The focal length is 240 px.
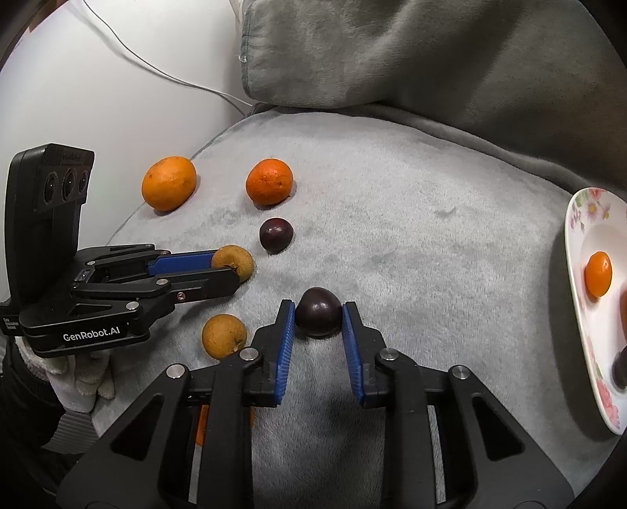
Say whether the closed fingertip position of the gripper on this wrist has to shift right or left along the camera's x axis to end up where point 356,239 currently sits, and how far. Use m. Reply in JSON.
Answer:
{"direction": "right", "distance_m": 0.025}

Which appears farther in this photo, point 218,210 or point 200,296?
point 218,210

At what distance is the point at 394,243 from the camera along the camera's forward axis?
0.465ft

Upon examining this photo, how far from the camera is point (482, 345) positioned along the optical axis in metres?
0.09

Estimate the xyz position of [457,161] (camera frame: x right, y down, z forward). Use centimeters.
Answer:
(12.1, -7.3, 17.0)

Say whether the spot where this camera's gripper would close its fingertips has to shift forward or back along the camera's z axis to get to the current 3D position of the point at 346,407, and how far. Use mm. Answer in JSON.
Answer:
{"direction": "back", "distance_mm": 35}

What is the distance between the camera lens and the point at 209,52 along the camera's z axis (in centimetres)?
24.8

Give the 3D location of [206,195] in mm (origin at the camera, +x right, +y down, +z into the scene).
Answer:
(-115, -55, 234)

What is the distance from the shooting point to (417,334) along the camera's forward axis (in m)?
0.11

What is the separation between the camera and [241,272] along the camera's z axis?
0.486ft

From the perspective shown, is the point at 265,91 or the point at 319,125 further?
the point at 265,91

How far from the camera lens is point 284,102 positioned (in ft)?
0.95

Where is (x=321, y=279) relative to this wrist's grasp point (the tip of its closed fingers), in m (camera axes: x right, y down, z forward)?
(0.003, -0.017, 0.012)

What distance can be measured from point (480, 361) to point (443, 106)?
224mm

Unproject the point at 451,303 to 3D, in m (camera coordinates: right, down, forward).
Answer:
(0.072, 0.030, 0.110)

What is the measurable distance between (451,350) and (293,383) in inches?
3.16

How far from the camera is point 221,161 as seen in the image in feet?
0.89

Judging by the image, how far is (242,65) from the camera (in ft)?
0.83

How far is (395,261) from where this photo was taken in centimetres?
13.5

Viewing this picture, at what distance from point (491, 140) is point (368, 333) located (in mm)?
216

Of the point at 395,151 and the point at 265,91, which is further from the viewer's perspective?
the point at 265,91

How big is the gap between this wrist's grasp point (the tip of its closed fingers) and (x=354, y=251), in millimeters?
45

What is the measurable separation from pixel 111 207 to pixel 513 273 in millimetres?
444

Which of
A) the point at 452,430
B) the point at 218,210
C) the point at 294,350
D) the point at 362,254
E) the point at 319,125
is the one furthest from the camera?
the point at 319,125

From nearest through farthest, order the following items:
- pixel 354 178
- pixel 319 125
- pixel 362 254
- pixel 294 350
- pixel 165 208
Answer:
pixel 294 350 → pixel 362 254 → pixel 354 178 → pixel 165 208 → pixel 319 125

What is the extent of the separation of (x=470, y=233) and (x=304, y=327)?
0.12 m

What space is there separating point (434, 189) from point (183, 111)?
346 millimetres
